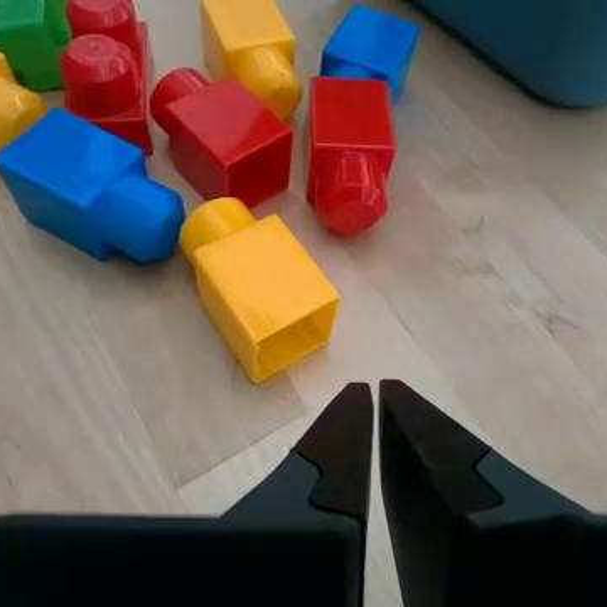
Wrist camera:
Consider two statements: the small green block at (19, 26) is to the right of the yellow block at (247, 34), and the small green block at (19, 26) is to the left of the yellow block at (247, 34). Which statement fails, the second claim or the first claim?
the first claim
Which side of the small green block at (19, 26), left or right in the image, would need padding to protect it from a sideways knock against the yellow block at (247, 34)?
right
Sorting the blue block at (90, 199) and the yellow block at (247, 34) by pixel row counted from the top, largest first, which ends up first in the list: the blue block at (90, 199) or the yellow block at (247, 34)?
the blue block
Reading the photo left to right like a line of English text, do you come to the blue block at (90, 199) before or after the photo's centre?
before
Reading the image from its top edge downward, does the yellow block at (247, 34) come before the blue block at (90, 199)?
yes
